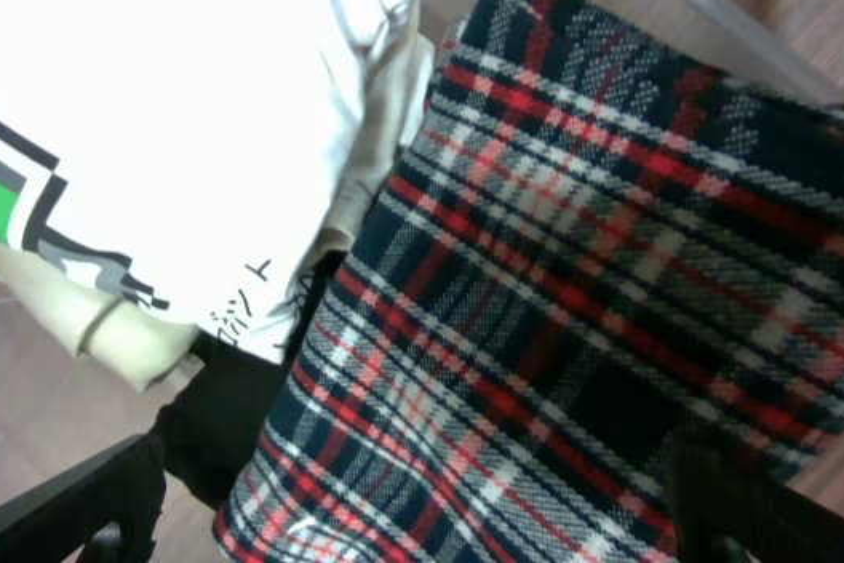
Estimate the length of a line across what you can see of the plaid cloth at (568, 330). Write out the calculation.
Actual size: about 12.6 cm
Opposite edges: (364, 231), (818, 452)
Apparent size = sqrt((818 - 364)^2 + (452 - 231)^2) = 505 px
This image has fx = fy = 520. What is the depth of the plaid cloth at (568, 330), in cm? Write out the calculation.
Distance from the camera = focal length * actual size / apparent size = 520 * 12.6 / 505 = 13.0 cm
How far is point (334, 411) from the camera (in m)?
0.165
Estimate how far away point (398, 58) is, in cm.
19.7
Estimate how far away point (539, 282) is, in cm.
13.5
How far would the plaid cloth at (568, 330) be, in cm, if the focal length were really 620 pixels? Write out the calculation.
Distance from the camera = focal length * actual size / apparent size = 620 * 12.6 / 505 = 15.5 cm
